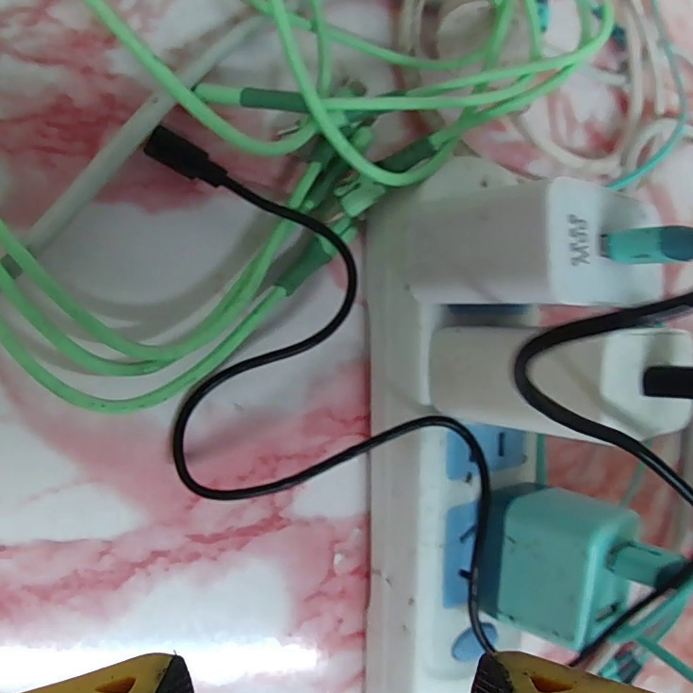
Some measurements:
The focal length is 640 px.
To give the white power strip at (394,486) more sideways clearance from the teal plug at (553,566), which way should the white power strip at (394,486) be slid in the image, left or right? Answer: left
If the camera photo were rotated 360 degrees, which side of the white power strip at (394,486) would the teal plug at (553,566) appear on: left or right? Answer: right
